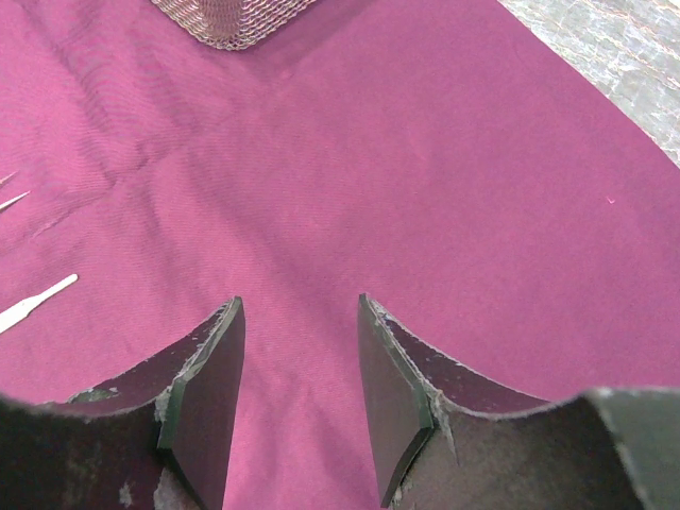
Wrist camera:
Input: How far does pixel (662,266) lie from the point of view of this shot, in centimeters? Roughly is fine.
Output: 31
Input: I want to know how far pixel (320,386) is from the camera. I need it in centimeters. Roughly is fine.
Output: 26
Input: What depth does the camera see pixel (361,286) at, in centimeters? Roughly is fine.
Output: 28
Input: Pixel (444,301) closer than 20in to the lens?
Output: Yes
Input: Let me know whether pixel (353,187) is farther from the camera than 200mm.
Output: Yes
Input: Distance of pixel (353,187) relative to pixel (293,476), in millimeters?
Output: 175
